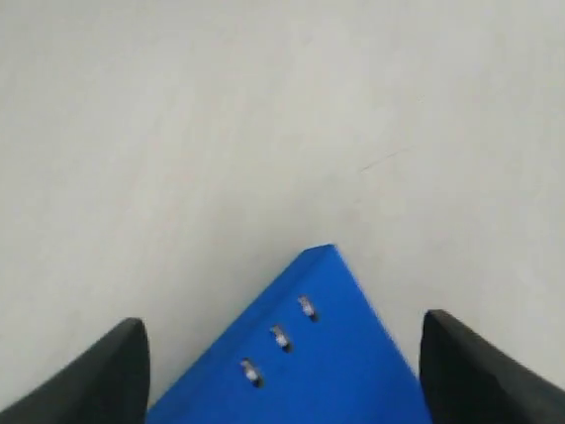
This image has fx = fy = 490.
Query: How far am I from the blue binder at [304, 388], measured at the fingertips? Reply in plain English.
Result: The gap is 105 mm.
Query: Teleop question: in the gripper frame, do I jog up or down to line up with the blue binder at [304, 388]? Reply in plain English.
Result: It's down in the gripper's frame.
